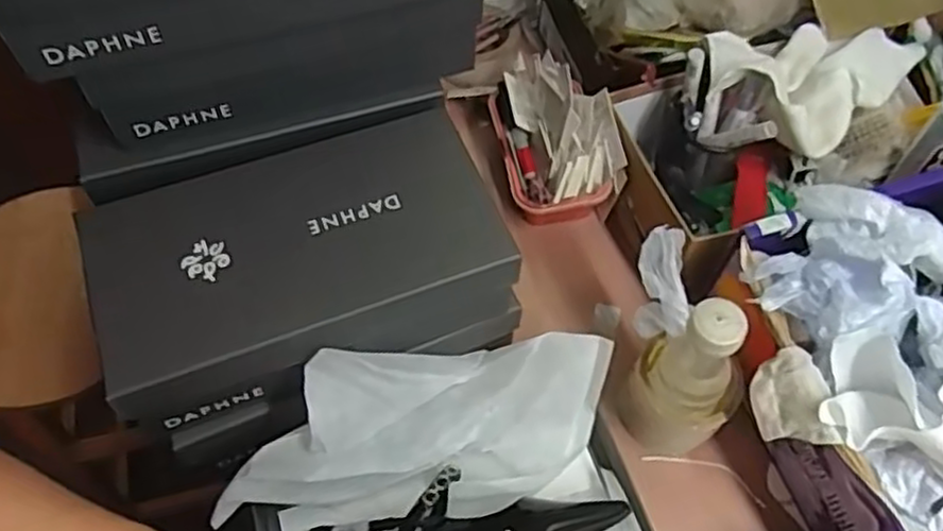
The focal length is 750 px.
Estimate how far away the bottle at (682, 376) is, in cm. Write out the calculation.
Opposite edges: (693, 306), (692, 449)
Real size ≈ 11.5 cm
Size in the image = √((693 − 692)² + (449 − 306)²) = 143 px
Distance = focal length × real size ÷ size in the image = 750 × 11.5 ÷ 143 = 60.3 cm
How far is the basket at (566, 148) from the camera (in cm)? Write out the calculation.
Opposite edges: (533, 53), (577, 218)
Real size ≈ 17.6 cm
Size in the image = √((577 − 533)² + (218 − 53)²) = 171 px
Distance = focal length × real size ÷ size in the image = 750 × 17.6 ÷ 171 = 77.2 cm
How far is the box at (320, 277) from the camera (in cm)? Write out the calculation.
Opposite edges: (97, 331), (501, 215)
Real size ≈ 33.1 cm
Size in the image = √((501 − 97)² + (331 − 215)²) = 420 px
Distance = focal length × real size ÷ size in the image = 750 × 33.1 ÷ 420 = 59.1 cm
